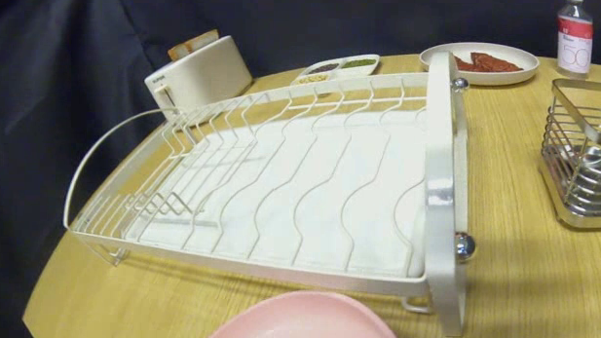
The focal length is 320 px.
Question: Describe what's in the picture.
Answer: An empty white wire dish rack sits on a wooden table, with a toaster, a divided dish, a bowl of reddish food, a bottle, a metal wire basket and part of a pink dish around it.

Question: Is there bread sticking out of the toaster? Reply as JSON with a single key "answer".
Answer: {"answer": "yes"}

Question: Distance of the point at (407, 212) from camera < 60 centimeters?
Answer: yes

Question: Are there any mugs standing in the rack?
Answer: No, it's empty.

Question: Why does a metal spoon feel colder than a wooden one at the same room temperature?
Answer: Metal conducts heat away from your hand faster than wood does.

